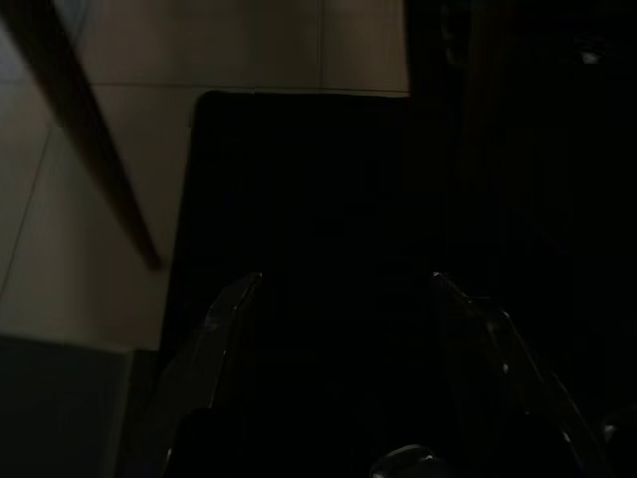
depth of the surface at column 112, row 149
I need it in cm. 52.1 cm.
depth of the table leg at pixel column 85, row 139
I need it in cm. 47.9 cm.
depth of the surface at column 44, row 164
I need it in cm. 88.2 cm.
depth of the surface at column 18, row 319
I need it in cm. 76.9 cm.
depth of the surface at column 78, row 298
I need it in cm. 78.7 cm.
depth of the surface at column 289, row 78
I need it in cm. 94.6 cm.
